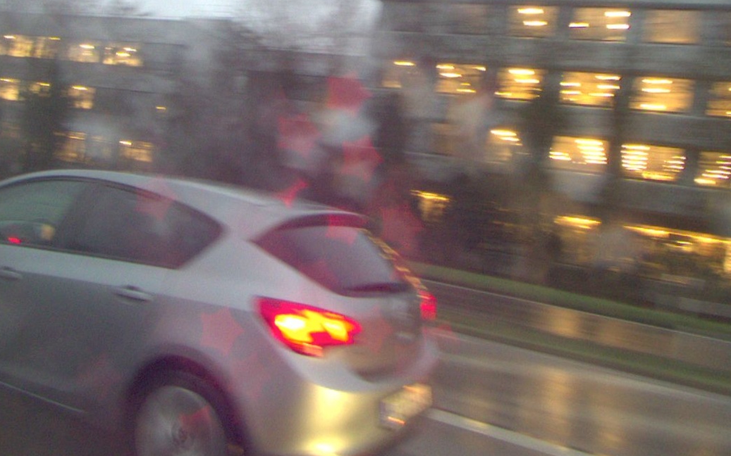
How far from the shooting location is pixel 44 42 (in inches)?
1182

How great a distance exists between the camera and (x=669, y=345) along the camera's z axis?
13960 millimetres

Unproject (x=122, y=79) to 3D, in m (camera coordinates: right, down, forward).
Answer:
(-13.58, -7.99, 37.49)

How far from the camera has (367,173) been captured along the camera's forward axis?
2524 cm

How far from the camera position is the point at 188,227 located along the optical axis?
3.55m

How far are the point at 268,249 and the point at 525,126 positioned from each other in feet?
80.8

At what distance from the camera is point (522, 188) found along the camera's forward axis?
23.5 m

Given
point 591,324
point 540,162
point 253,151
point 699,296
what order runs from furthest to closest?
point 253,151 > point 540,162 > point 699,296 > point 591,324

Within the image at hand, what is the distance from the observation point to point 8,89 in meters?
30.0

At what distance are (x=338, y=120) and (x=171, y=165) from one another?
25.1 ft

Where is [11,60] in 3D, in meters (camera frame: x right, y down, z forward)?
(-15.46, -7.04, 28.91)

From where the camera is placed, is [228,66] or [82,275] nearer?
[82,275]

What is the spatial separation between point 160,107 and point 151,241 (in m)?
28.6

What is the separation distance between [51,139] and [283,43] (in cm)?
1676

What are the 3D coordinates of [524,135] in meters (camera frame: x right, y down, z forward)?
(6.02, -3.43, 27.12)

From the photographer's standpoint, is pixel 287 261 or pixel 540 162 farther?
pixel 540 162

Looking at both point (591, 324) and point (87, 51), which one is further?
point (87, 51)

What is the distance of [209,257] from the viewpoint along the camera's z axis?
342cm

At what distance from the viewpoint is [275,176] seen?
2693 centimetres

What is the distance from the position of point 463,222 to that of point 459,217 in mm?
270

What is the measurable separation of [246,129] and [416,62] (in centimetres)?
984

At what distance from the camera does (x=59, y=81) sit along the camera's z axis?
32.7 meters

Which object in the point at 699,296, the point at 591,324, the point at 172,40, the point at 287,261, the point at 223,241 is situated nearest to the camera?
the point at 287,261
